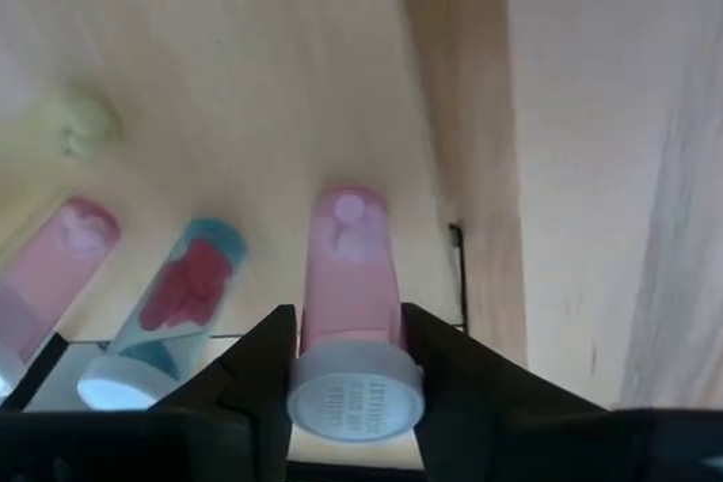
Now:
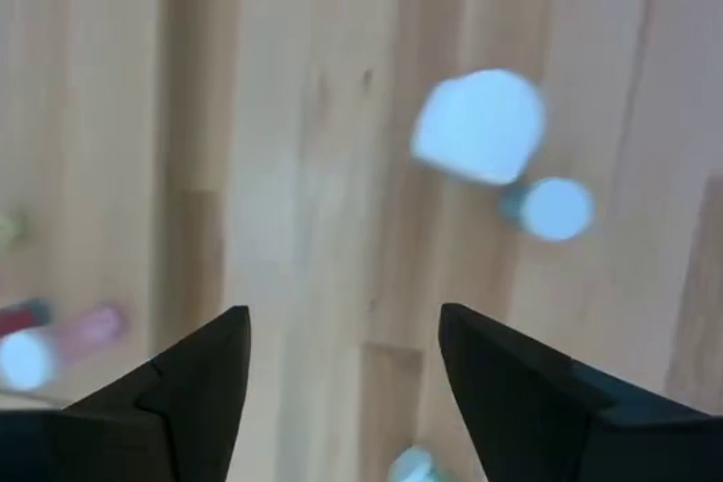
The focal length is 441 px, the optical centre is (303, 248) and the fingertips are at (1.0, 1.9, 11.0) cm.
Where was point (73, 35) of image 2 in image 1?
out of view
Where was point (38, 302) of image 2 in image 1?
[209, 223]
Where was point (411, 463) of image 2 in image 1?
out of view
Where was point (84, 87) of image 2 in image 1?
out of view
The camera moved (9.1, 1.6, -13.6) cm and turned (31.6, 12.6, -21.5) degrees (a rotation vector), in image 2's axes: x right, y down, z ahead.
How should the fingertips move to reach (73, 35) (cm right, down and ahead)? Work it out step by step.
Same point in image 1: out of view, so can't triangulate
Depth by eye ≈ 23.5 cm
Right of the camera ≈ -12.4 cm
Down from the camera ≈ -11.5 cm
Offset = (right, down, depth) − fingertips = (-12.4, -11.5, 23.5) − (1.0, 1.9, 11.0) = (-13.4, -13.4, 12.5) cm
Would the fingertips close on that exact spot? no
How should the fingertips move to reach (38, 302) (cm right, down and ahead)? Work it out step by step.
Same point in image 1: (209, 223)
Lens distortion: small
Without the rotation = (209, 223) rotated by (-31.6, -12.6, 21.5) degrees = (51, 425)
Parallax in y = 425 − 302 = 123 px
Pixels from centre = 425 − 248 = 177 px
Depth = (focal length × move down − pixels from centre × move ahead) / parallax = (441 × 1.6 − 177 × (-13.6)) / 123 = (705.6 − (-2407.2)) / 123 = 3112.8 / 123 = 25.3 cm
Right of the camera ≈ -15.4 cm
Down from the camera ≈ 3.1 cm
Offset = (right, down, depth) − fingertips = (-15.4, 3.1, 25.3) − (1.0, 1.9, 11.0) = (-16.4, 1.2, 14.3) cm
Would the fingertips close on that exact spot? no
